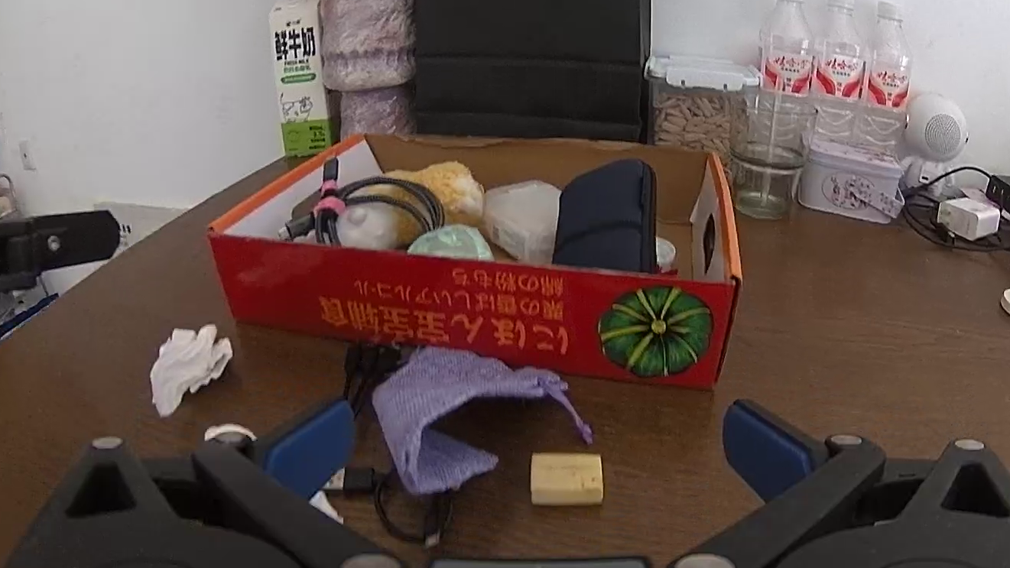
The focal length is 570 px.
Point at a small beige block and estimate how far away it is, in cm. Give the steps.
Pixel: (566, 478)
Opposite edges: (529, 479), (603, 479)
Size in the image = 603 − 529 = 74 px
Real size ≈ 3.2 cm
Depth = focal length × real size ÷ size in the image = 570 × 3.2 ÷ 74 = 24.6 cm
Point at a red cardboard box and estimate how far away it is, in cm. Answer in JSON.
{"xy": [462, 309], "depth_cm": 30.6}
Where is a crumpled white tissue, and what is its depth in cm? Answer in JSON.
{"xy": [187, 367], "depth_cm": 28.0}
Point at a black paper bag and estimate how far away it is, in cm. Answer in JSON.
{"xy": [531, 14], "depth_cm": 54.7}
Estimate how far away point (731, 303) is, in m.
0.27
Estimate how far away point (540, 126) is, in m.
0.60
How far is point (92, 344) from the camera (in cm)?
32.9
